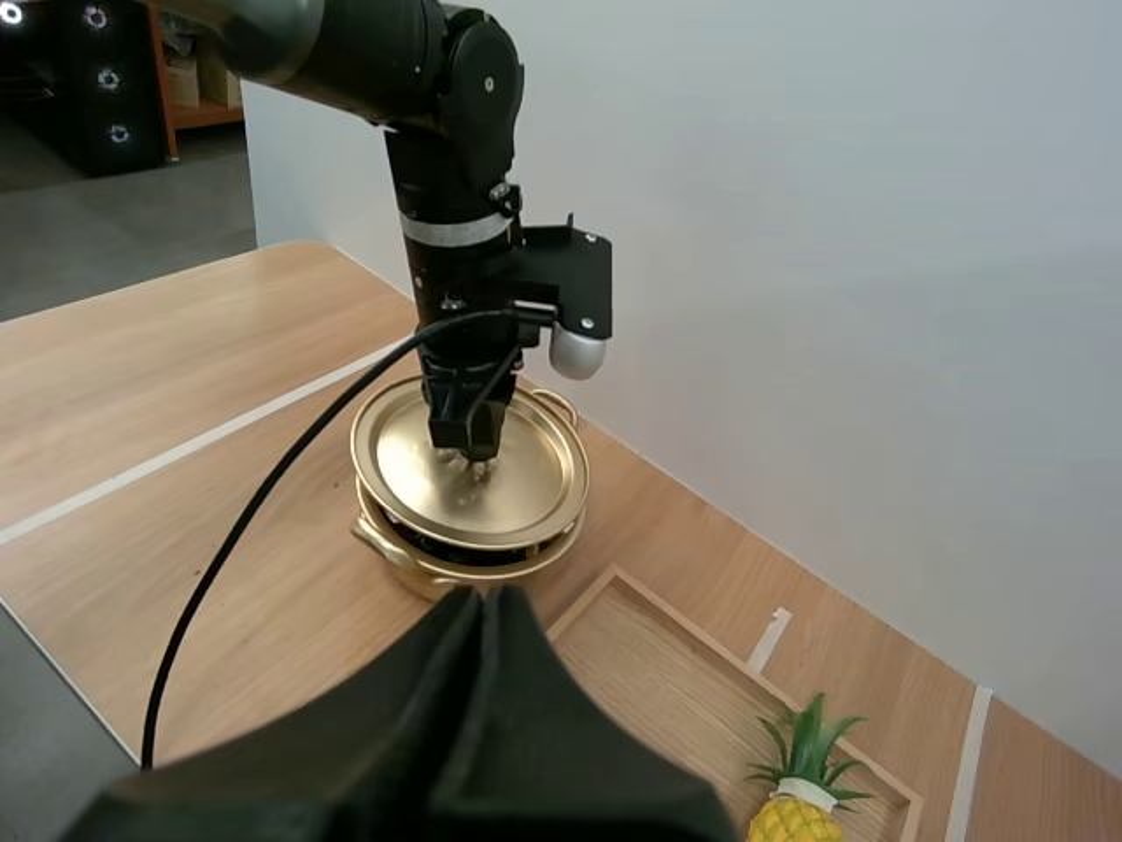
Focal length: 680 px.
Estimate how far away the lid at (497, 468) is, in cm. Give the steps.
True span: about 16.6 cm
Edge pixels: (353, 452), (588, 479)
Apparent span = sqrt((588 - 353)^2 + (479 - 452)^2) = 237 px
Distance = focal length * true span / apparent span = 680 * 16.6 / 237 = 47.6 cm
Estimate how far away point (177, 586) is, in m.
0.454
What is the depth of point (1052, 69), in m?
0.359
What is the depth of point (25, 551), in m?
0.445
